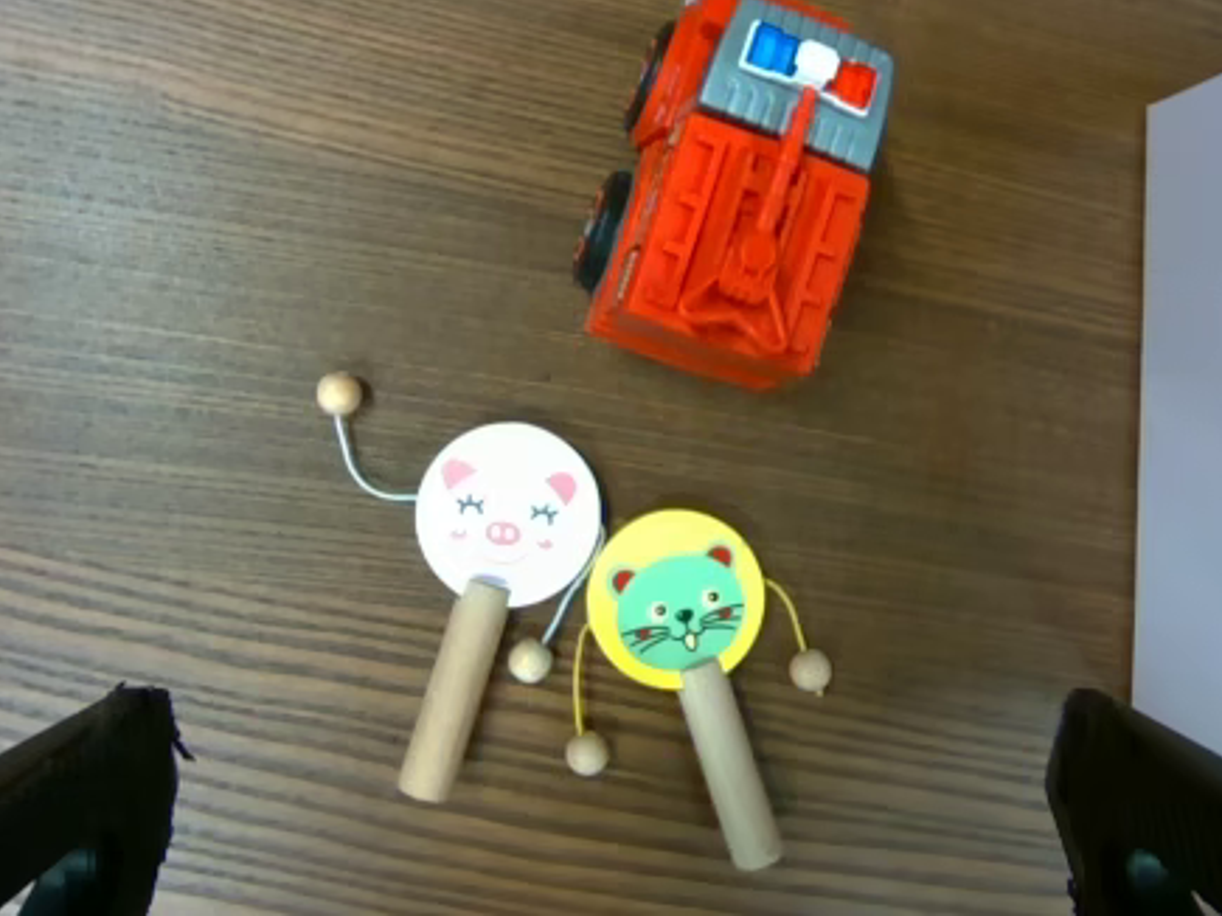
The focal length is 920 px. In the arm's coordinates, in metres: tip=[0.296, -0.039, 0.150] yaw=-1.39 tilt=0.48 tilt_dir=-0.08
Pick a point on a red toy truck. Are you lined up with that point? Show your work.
Red toy truck: pixel (714, 254)
Where the gripper would land: (539, 541)
Error right in the image ≈ 0.035 m
Error up in the image ≈ 0.069 m
Image right, in the arm's axes = (cos(yaw), sin(yaw)) = (cos(-1.39), sin(-1.39)) = (0.180, -0.984)
Image up, in the arm's axes = (-sin(yaw), cos(yaw)) = (0.984, 0.180)
Move = error right × image right + error up × image up = 0.035 × (0.180, -0.984) + 0.069 × (0.984, 0.180) = (0.074, -0.022) m
Goal = tip + move = (0.296, -0.039) + (0.074, -0.022) = (0.370, -0.061) m
Length of the move = √(0.074² + (-0.022)²) = 0.077 m
Lined up (within 0.02 m)? 0.077 ≥ 0.02, so no
